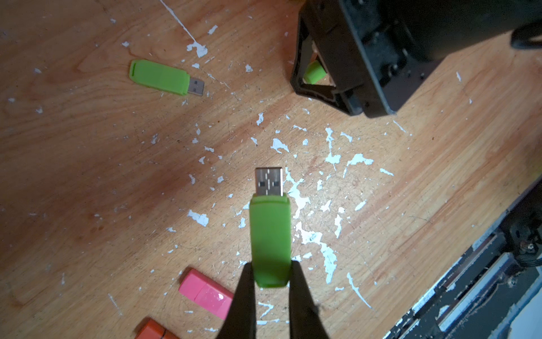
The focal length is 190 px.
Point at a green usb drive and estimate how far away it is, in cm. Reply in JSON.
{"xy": [271, 235], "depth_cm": 8.3}
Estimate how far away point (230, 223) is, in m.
0.176
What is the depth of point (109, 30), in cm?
15.0
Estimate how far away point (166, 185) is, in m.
0.163
